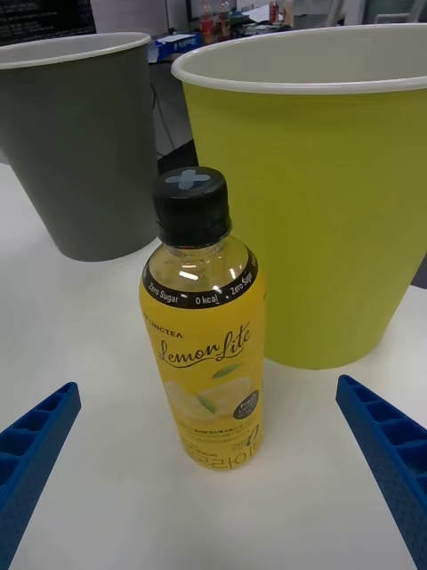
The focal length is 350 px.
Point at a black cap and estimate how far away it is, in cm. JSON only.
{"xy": [191, 207], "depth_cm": 13.1}
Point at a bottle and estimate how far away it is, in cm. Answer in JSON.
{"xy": [202, 305], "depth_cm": 14.7}
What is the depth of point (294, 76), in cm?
30.3
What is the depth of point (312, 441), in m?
0.262
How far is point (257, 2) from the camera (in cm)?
262.9
